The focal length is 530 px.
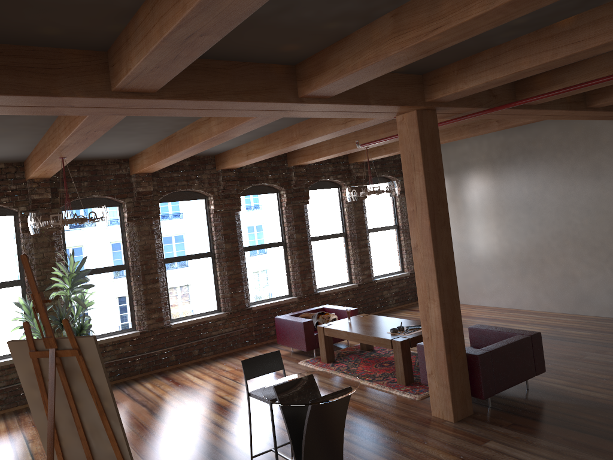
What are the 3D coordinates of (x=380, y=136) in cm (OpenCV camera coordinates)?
(109, -102, 781)

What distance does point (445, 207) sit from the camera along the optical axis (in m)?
5.33

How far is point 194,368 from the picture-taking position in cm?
834

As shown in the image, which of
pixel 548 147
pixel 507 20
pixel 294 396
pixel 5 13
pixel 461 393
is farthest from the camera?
pixel 548 147

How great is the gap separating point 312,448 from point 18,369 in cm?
211

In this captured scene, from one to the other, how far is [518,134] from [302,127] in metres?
4.68

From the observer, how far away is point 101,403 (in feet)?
11.6

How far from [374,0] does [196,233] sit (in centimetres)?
660

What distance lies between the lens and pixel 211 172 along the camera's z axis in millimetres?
9094

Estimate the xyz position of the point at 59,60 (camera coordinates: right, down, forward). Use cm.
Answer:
(-154, -90, 331)

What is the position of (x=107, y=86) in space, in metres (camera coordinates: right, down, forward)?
(-1.30, -0.78, 3.46)

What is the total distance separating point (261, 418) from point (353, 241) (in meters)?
5.40

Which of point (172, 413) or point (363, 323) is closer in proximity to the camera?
point (172, 413)

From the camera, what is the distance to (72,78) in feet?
11.0

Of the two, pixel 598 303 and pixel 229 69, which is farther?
pixel 598 303

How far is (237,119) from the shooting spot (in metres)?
5.19

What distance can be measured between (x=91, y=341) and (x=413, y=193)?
129 inches

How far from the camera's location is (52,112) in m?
3.67

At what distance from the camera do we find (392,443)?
192 inches

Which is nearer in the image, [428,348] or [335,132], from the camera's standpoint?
[428,348]

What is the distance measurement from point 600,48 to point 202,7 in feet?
9.90

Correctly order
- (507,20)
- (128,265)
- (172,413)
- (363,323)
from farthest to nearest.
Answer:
(128,265) → (363,323) → (172,413) → (507,20)

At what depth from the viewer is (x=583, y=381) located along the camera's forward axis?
5859 mm
